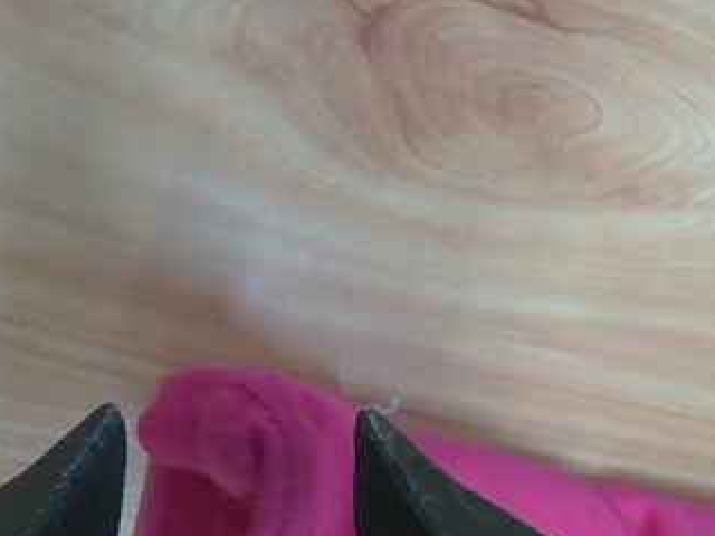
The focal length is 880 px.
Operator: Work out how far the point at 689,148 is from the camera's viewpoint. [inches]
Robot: 8.9
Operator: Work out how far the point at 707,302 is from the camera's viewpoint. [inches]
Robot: 9.3
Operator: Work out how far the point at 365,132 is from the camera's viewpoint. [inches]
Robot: 7.5
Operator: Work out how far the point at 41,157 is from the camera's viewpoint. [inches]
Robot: 6.4
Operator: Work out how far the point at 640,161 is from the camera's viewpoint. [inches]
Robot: 8.7
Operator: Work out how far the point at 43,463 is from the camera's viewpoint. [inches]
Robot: 4.5
